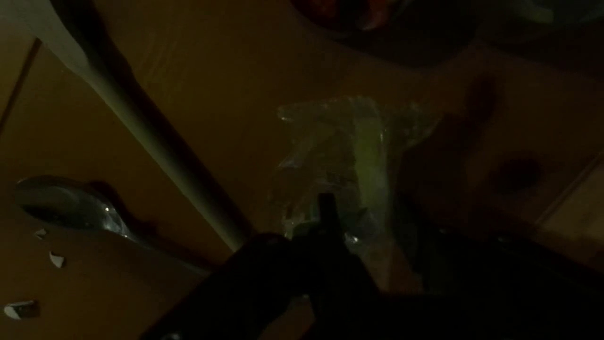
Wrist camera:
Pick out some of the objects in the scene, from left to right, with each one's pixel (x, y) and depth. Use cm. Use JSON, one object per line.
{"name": "eggshell fragment", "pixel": [19, 310], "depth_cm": 24.2}
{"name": "eggshell fragment", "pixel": [58, 261], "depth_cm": 23.1}
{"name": "metal spoon", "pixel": [66, 203], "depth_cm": 20.0}

